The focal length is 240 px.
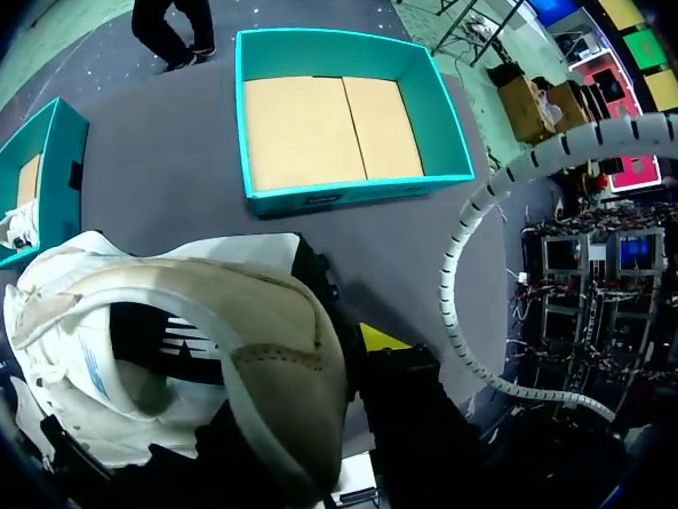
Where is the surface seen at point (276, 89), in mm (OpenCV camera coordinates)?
(-125, -324, 388)

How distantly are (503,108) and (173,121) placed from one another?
2.77 m

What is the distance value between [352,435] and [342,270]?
0.40 m

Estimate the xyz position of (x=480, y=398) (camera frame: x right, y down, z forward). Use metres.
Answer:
(1.261, 1.318, 1.614)

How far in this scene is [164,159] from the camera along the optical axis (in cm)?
33.7

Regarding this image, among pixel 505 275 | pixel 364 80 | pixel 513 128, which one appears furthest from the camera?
pixel 513 128

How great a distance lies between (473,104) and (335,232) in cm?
207.3

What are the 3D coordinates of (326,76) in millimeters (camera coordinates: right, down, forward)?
(-26, -379, 415)

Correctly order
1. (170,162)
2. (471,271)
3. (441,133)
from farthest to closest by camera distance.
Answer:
1. (471,271)
2. (441,133)
3. (170,162)

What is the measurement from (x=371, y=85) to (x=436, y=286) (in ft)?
1.57

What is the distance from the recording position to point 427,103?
40.7 cm

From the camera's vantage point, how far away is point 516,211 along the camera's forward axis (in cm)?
170.8

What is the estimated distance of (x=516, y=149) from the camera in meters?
1.75

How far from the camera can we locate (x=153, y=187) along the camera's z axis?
33.4cm

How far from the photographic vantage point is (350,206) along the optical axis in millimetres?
444

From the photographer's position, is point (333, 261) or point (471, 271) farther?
point (471, 271)

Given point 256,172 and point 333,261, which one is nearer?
point 256,172

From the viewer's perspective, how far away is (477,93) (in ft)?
5.27

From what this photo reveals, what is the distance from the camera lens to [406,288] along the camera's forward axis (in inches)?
19.02

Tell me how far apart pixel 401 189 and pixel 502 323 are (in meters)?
0.56

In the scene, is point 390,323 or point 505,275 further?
point 505,275

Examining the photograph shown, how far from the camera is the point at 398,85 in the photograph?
466 mm

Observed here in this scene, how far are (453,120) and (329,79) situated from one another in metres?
0.27
